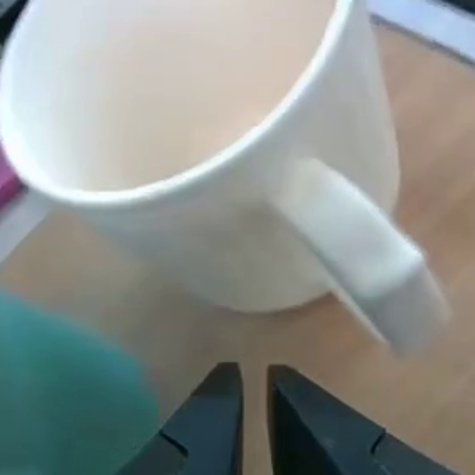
> If the handle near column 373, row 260 and the white mug were swept rightward together in the camera's view, which of the white mug or the handle would be at the back, liable to be bumped from behind?
The white mug
> Which way does the white mug slide in the picture if it's pulled away from the handle, right or left?
Left
